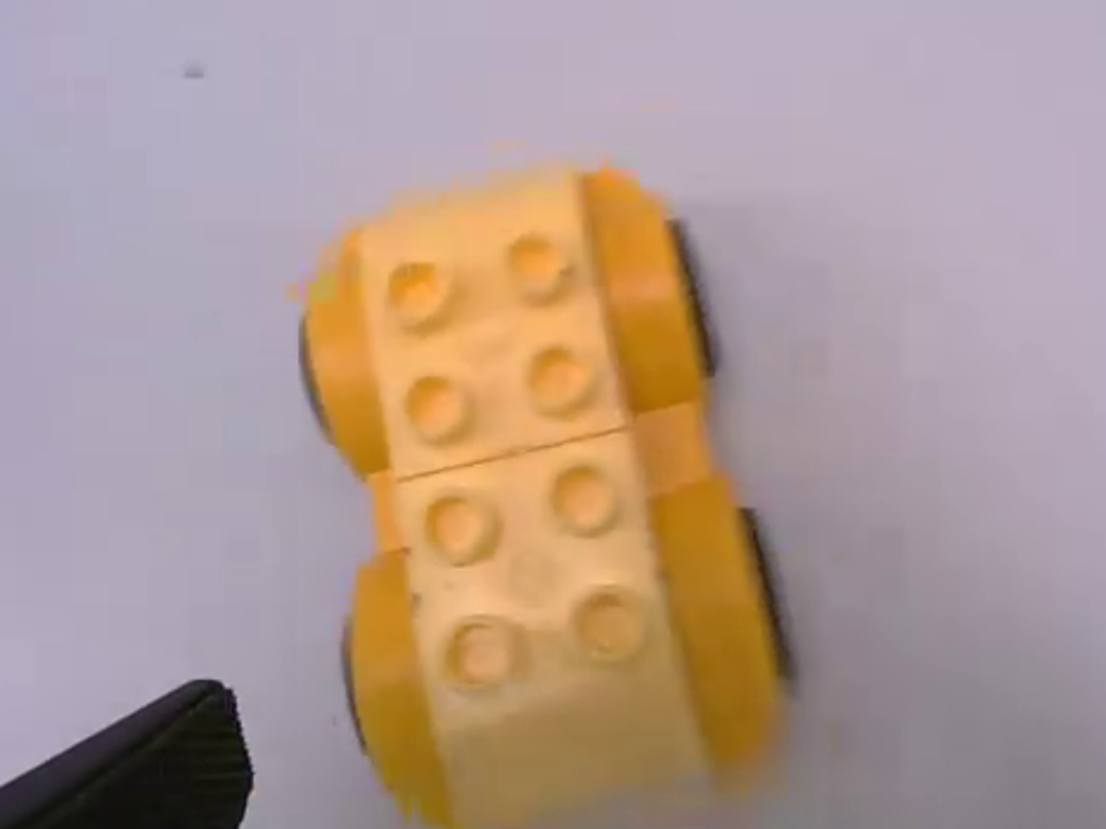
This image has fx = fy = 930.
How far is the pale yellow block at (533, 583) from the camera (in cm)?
11.9
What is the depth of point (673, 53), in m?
0.18
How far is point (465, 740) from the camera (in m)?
0.11
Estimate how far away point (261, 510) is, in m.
0.16
